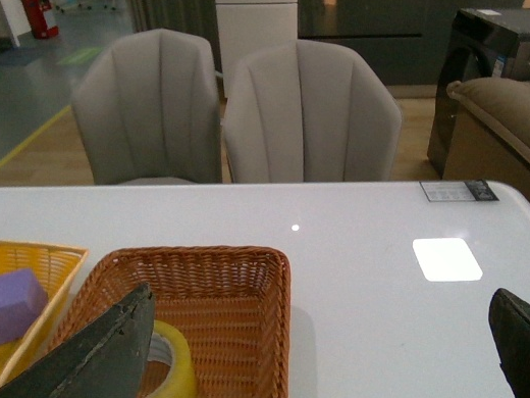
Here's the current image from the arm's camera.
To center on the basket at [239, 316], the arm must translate left.
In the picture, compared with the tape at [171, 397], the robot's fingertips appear higher.
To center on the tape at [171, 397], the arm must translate left.
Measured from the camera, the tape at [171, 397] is 35.7 centimeters away.
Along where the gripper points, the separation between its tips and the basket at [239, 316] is 29.4 centimeters.
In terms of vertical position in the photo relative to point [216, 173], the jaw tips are further down.
